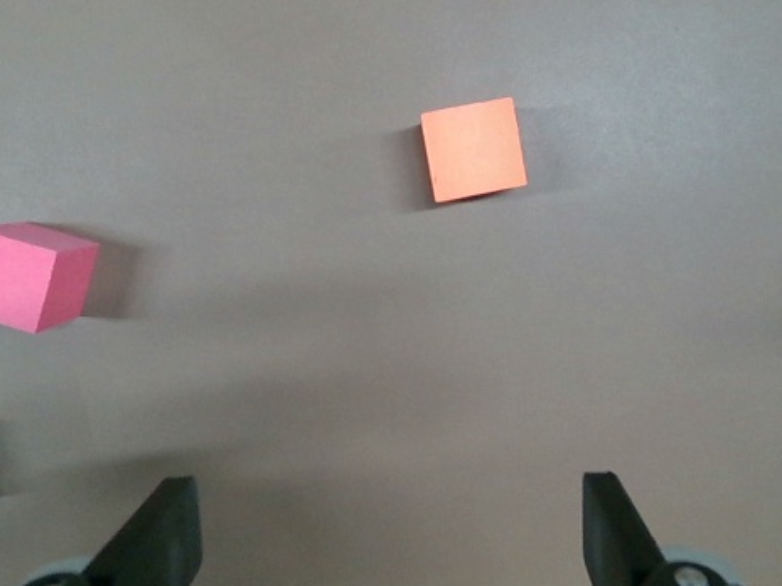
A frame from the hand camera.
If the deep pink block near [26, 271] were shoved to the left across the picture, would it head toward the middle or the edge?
The edge.
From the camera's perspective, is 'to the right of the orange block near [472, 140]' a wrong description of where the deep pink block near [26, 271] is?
Yes.
